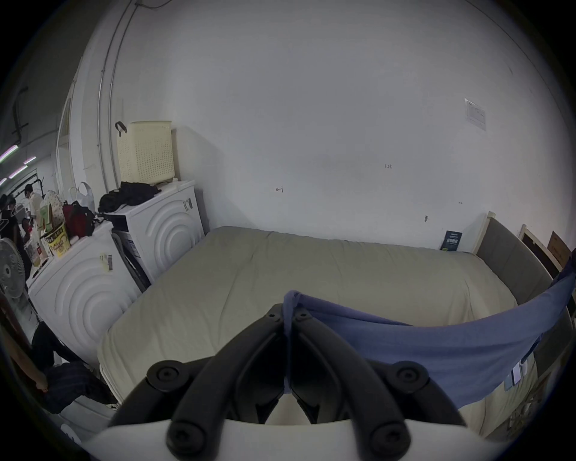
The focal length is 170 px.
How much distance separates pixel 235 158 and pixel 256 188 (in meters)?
0.26

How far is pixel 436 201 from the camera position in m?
0.82

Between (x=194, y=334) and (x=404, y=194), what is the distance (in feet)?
4.10

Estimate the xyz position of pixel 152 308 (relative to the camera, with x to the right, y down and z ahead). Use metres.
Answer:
(-0.570, 0.324, 0.522)

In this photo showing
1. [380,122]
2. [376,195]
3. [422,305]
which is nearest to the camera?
[422,305]

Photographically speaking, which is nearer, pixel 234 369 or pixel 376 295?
pixel 234 369

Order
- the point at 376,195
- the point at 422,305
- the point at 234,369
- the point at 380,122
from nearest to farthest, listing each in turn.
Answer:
the point at 234,369 → the point at 422,305 → the point at 380,122 → the point at 376,195

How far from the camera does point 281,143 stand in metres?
0.93

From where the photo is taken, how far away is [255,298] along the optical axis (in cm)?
62.8

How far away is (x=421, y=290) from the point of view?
1.965ft

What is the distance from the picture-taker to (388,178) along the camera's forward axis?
85.7cm

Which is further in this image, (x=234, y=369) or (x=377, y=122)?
(x=377, y=122)

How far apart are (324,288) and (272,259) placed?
30.6 cm

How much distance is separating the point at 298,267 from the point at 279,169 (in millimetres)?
599

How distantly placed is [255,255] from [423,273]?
0.91 metres

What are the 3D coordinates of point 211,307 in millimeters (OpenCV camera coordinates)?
(-294, 294, 573)

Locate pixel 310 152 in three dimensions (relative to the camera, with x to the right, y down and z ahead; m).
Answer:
(0.132, -0.456, 0.910)

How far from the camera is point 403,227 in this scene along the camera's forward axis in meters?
0.95

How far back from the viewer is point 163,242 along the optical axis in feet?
2.72

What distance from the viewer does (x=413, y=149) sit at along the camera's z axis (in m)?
0.73

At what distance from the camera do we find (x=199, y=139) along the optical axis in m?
1.02

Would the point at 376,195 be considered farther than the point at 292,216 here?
No

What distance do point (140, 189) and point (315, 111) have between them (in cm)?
112.0
